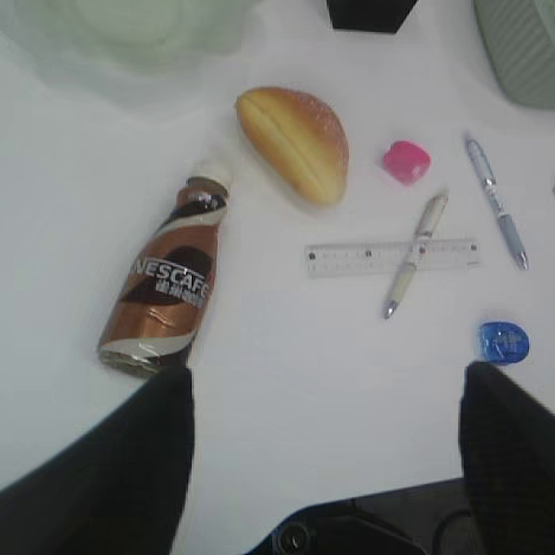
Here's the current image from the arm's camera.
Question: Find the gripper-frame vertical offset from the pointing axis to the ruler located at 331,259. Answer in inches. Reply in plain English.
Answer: Move 4.3in down.

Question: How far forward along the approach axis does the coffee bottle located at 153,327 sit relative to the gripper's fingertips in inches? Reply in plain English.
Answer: Roughly 8.8in.

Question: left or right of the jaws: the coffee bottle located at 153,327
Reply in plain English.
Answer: left

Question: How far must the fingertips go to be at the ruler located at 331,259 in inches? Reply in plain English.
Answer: 14.5in in a straight line.

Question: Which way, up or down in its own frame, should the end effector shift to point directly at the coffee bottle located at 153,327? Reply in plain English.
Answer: You'd move down.

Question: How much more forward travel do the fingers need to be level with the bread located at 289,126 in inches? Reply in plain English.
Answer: 14.1in along the approach axis.

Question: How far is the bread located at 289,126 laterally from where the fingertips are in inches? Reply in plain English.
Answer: 1.1in to the left, more or less.

